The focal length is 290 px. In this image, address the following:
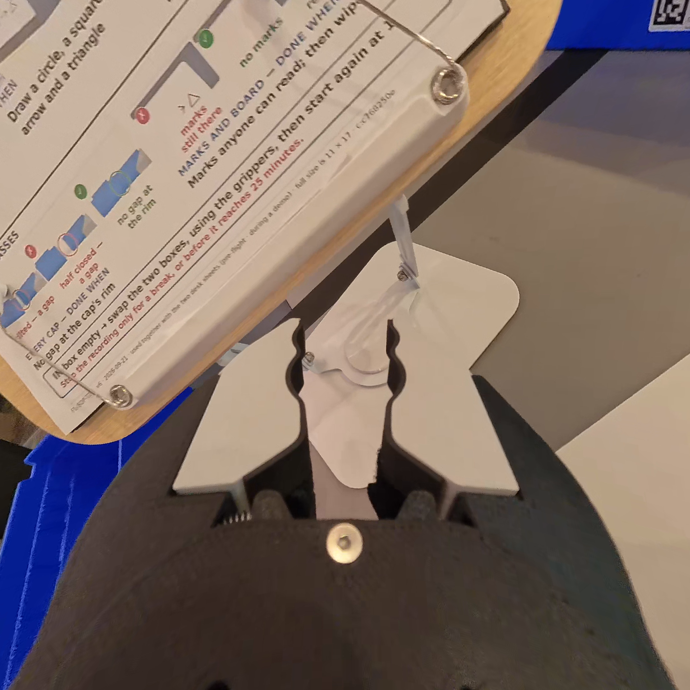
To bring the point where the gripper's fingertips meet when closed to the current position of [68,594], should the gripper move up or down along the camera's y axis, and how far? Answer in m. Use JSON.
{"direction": "down", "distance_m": 0.051}

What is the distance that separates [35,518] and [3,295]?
368mm

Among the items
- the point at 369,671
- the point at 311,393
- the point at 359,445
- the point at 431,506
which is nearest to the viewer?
the point at 369,671

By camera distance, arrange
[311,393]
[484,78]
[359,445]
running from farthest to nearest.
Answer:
[311,393]
[359,445]
[484,78]

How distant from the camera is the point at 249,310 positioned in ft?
0.457

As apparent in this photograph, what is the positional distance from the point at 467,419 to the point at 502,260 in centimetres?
23.1

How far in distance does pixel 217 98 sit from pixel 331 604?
0.176 m

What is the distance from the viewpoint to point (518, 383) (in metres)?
0.212

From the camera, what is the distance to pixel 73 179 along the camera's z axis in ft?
0.453

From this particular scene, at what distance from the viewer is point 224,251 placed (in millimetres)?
136

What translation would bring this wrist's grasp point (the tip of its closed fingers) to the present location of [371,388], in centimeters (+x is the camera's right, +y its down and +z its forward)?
(2.4, 5.1, 12.8)

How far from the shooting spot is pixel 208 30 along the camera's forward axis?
12.2 centimetres

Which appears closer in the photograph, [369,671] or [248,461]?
[369,671]

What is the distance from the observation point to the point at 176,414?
3.07 inches

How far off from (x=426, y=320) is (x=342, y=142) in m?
0.178

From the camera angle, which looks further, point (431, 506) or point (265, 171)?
point (265, 171)

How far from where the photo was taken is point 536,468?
0.065 meters

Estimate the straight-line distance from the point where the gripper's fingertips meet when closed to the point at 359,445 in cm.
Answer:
15.0

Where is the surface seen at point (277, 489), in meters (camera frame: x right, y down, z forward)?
(-0.016, 0.035, 0.070)

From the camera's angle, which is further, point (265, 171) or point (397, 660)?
point (265, 171)

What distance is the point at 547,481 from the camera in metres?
0.063

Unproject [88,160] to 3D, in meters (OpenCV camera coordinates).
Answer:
(-0.121, -0.087, 0.136)

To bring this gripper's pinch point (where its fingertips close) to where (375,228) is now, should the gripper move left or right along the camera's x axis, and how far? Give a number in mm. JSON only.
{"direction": "right", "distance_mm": 38}

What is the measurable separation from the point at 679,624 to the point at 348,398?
0.226 metres

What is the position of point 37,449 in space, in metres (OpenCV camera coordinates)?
(-0.406, 0.138, 0.382)

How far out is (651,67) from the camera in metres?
0.257

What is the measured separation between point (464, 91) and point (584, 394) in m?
0.189
